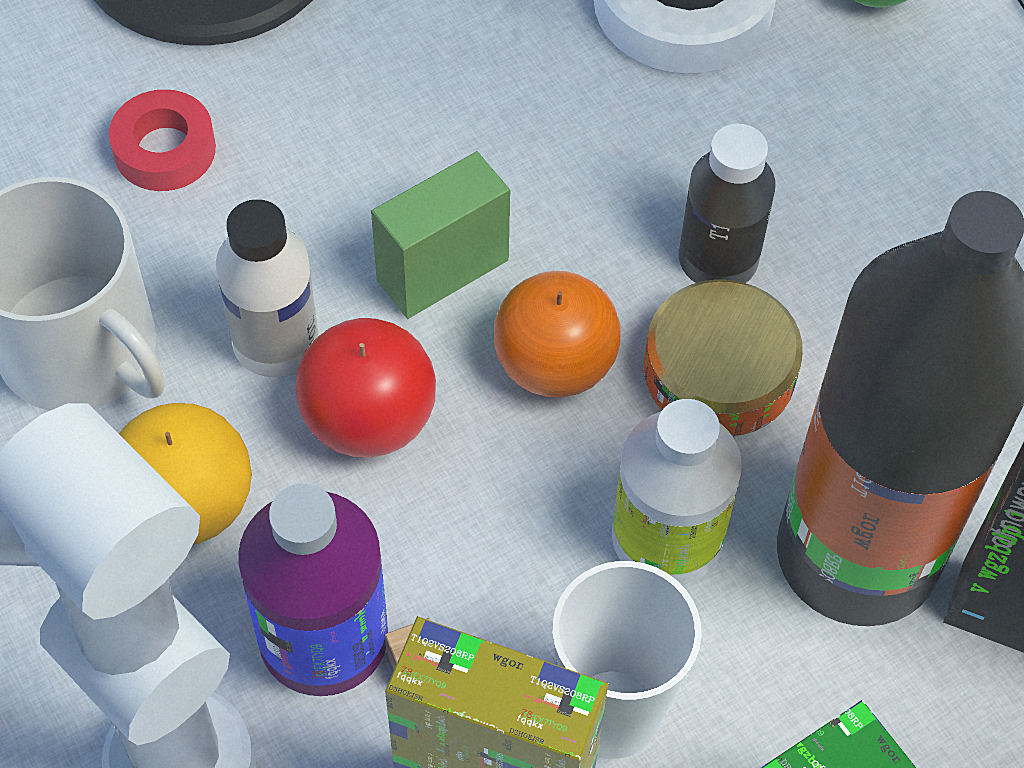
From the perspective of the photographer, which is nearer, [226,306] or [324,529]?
[324,529]

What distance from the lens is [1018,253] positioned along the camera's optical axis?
1.169 metres

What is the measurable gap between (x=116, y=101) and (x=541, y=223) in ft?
0.885

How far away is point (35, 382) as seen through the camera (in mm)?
1082

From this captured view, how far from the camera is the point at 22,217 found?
108.6 centimetres

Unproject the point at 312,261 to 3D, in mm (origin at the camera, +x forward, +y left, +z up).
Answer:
(1159, 115, 71)

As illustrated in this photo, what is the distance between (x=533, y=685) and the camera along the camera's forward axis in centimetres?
84.7

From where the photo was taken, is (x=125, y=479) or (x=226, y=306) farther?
(x=226, y=306)

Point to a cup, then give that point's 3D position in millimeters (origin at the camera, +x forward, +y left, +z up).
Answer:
[628, 646], at (1009, -58, -132)

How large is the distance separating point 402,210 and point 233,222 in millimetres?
102

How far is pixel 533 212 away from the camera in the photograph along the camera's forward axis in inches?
46.37

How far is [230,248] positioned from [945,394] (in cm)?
39.0

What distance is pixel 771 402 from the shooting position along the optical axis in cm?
108.2

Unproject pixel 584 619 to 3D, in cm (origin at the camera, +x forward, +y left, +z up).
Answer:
(97.4, -3.5, -11.4)

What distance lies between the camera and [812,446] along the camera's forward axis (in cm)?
96.0

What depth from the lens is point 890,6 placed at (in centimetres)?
123.8

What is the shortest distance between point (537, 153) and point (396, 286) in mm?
137

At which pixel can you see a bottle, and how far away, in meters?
[727,207], 1.086 meters

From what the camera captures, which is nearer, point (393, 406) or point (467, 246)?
point (393, 406)
